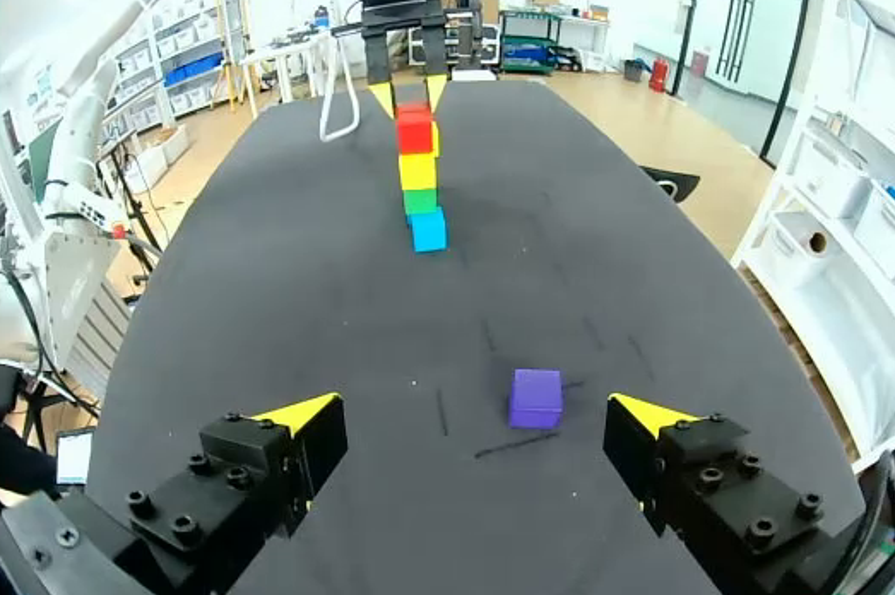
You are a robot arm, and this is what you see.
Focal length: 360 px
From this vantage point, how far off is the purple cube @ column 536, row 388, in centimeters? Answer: It's roughly 21.2 centimeters from the lens.
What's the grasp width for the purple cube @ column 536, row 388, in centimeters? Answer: That'd be about 3.1 centimeters.
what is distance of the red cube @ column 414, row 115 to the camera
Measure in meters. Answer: Close to 0.292 meters.
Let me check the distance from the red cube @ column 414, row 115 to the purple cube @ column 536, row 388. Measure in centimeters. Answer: ~24.3 centimeters
